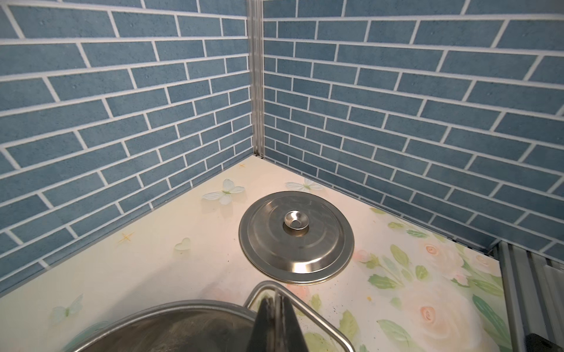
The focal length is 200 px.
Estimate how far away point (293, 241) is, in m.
0.424
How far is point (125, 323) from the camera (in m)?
0.162
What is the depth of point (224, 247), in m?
0.424
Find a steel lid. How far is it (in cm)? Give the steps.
Position in the image: (296, 238)
Opposite edges: (239, 237), (353, 237)
Apparent size = 353 − 239 = 114 px
True size ≈ 25.5 cm
Depth = focal length × true size ÷ apparent size = 200 × 25.5 ÷ 114 = 44.7 cm
